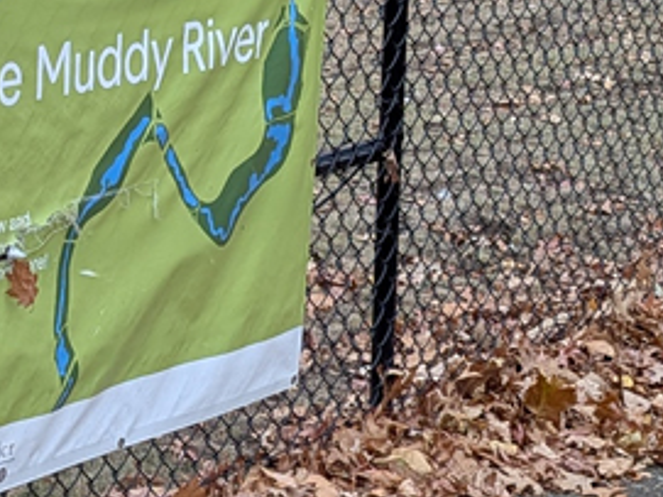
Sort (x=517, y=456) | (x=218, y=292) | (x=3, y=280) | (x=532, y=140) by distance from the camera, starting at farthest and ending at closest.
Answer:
(x=532, y=140)
(x=517, y=456)
(x=218, y=292)
(x=3, y=280)

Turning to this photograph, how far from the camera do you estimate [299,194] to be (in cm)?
424

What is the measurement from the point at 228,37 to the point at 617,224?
347cm

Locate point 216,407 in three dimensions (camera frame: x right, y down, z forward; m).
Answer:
(-0.29, 0.40, 4.12)

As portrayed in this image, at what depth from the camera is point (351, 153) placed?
14.7 feet

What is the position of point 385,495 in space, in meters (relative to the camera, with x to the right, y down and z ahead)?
(0.14, 0.67, 4.45)

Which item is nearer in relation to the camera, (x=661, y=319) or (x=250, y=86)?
(x=250, y=86)

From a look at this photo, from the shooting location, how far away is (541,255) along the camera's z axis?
6.69m

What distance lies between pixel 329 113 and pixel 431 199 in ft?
5.00

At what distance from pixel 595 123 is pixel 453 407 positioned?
390 cm

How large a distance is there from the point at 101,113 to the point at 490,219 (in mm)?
3728

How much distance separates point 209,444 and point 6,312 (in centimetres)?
135

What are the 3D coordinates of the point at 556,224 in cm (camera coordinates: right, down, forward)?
(94, -10, 692)

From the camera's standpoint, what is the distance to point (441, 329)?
5.62m

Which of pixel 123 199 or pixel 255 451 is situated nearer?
pixel 123 199

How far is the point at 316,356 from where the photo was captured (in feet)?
18.3

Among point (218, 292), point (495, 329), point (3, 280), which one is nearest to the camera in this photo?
point (3, 280)

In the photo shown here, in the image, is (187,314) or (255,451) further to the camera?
(255,451)

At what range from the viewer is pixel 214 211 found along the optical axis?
396 centimetres

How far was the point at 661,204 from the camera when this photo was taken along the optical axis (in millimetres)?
7232

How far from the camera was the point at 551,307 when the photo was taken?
5.56 m

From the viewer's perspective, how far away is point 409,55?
9.61 meters

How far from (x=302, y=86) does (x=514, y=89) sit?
5.24 meters
